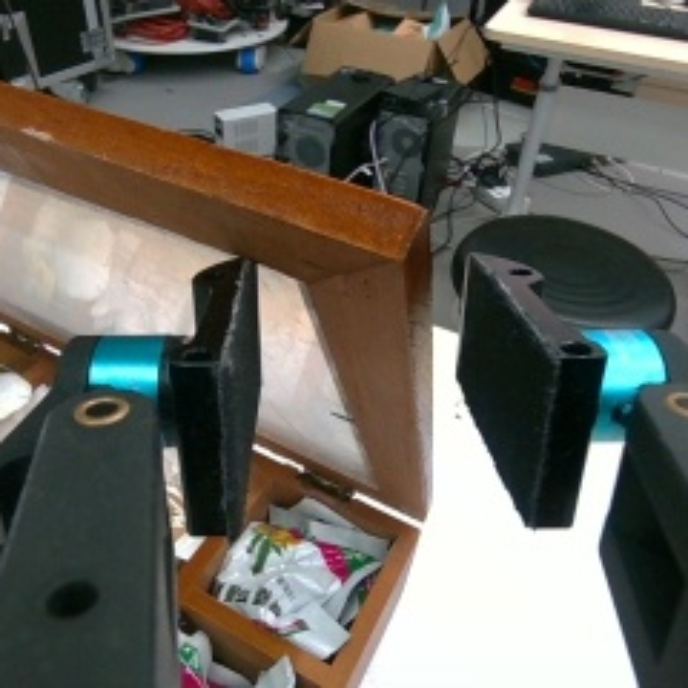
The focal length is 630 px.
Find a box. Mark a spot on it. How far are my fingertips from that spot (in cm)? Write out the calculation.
Where the fingertips would meet: at (361, 379), depth ~ 11.2 cm
Box: at (374, 41), depth ~ 228.3 cm
Forward = object depth - fingertip depth = 228.3 - 11.2 = 217.1 cm
Right of the fingertips ~ 22.0 cm
Down from the fingertips ~ -111.5 cm
Distance = sqrt(forward**2 + right**2 + down**2) = sqrt(217.1**2 + 22.0**2 + (-111.5)**2) = 245.0 cm
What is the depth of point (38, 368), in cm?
29.5
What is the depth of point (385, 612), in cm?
22.1
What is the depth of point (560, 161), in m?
2.138
